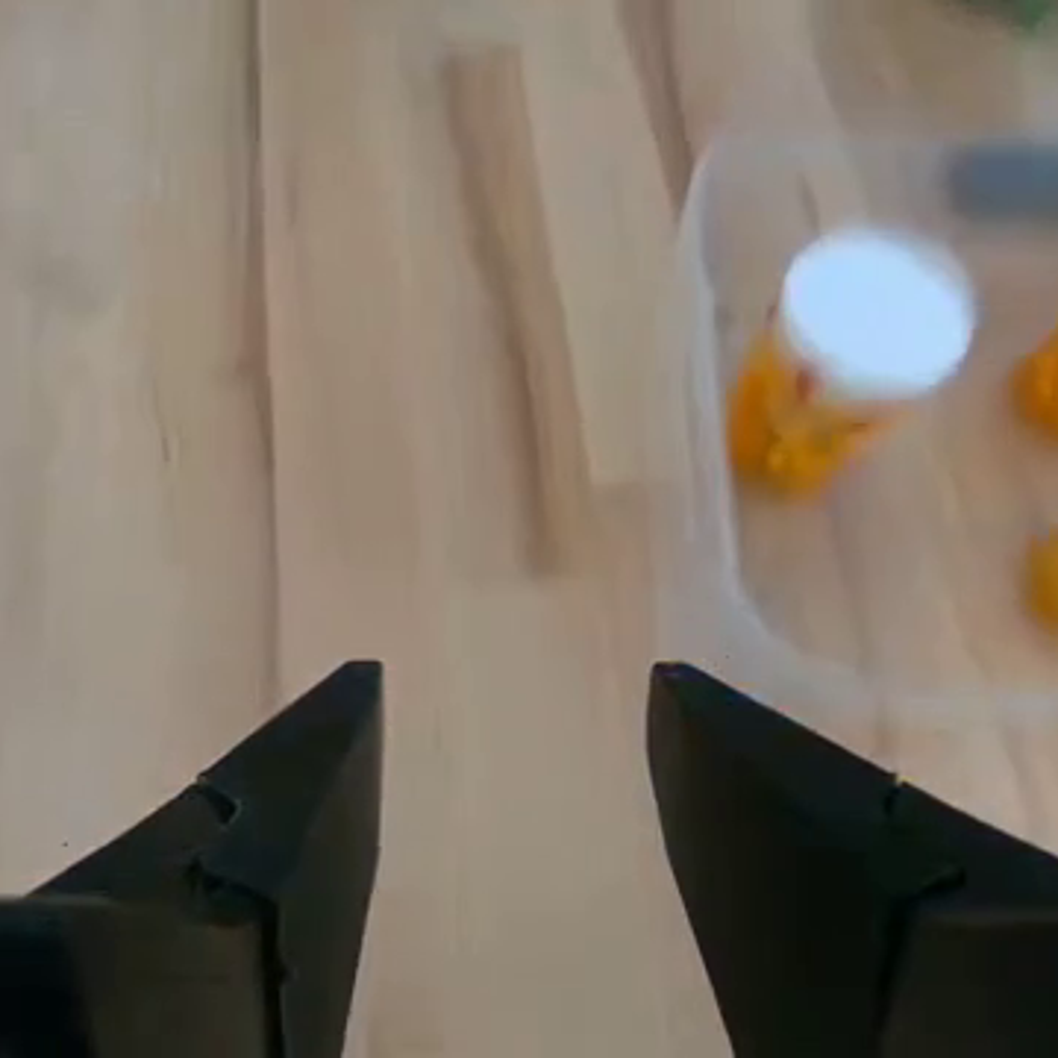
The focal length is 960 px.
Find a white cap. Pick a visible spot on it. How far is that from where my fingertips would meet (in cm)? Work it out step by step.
Where the fingertips would meet: at (535, 700), depth ≈ 10.9 cm
White cap: at (877, 312), depth ≈ 22.6 cm
Forward = object depth - fingertip depth = 22.6 - 10.9 = 11.7 cm
Right of the fingertips ≈ 9.3 cm
Down from the fingertips ≈ -7.2 cm
Straight-line distance = √(forward² + right² + down²) = √(11.7² + 9.3² + (-7.2)²) = 16.6 cm
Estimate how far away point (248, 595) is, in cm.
26.8
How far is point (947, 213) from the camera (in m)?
0.327
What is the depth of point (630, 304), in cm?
30.8
